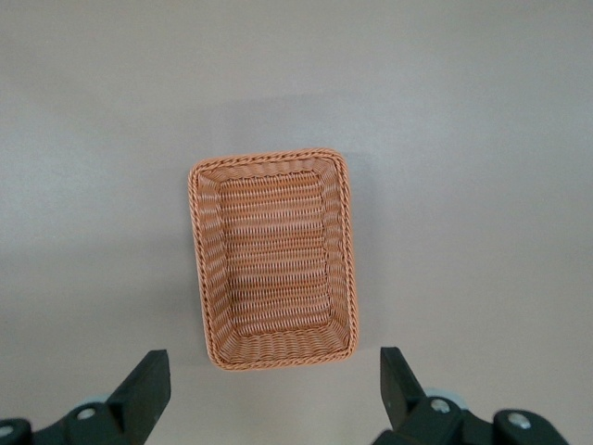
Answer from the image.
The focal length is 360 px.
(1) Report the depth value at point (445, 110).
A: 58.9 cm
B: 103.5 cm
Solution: A
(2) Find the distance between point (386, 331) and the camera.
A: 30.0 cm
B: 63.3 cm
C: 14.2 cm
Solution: B
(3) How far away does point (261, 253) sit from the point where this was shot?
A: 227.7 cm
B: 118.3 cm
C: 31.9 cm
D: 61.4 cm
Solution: D
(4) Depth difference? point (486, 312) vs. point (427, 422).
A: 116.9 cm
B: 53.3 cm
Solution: B
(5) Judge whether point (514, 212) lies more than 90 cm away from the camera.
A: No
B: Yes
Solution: A
